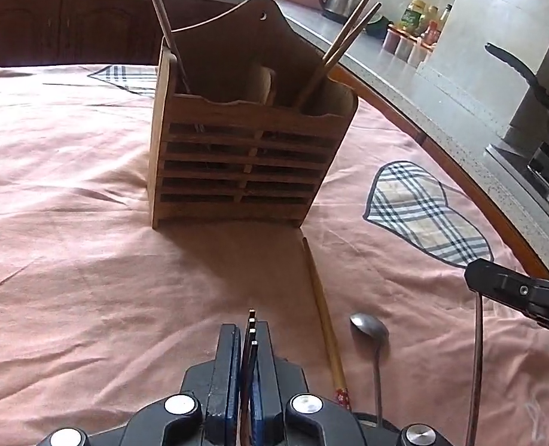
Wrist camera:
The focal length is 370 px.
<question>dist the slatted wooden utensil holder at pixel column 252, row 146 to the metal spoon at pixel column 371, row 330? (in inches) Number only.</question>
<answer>6.5</answer>
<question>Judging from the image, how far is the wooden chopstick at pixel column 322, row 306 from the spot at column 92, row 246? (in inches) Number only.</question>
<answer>7.1</answer>
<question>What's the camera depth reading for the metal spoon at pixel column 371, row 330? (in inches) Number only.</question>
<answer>10.5</answer>
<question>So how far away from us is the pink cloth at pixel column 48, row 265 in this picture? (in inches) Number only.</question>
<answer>8.7</answer>
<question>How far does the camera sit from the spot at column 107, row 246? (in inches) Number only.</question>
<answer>10.0</answer>
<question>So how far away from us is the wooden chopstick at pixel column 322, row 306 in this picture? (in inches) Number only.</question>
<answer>10.9</answer>
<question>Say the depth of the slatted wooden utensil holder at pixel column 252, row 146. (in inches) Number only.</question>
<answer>10.5</answer>
